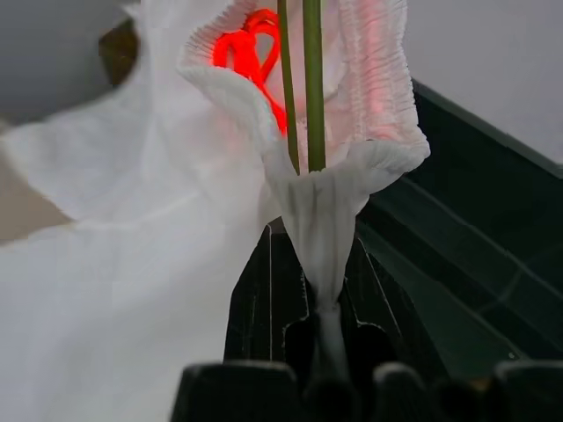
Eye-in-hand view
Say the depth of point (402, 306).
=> 0.064 m
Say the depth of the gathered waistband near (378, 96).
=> 0.096 m
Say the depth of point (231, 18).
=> 0.128 m
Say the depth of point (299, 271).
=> 0.067 m
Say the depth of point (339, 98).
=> 0.103 m
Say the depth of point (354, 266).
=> 0.068 m
